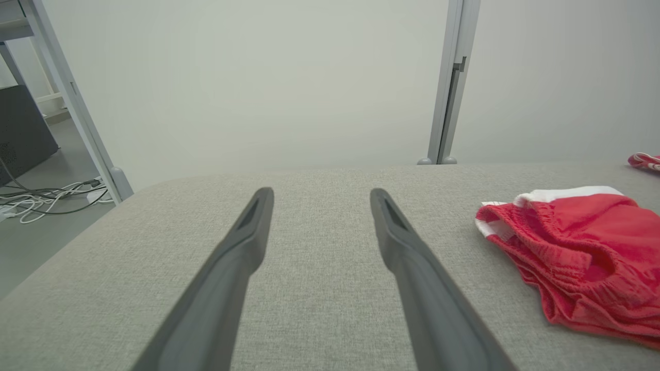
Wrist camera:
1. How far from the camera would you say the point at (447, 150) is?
roughly 70.9 centimetres
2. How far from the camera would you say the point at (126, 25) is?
roughly 58.3 centimetres
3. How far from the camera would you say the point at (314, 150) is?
roughly 72.4 centimetres
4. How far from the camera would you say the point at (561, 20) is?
roughly 53.8 centimetres
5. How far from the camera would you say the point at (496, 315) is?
roughly 18.8 centimetres
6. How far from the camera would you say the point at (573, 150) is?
roughly 68.5 centimetres
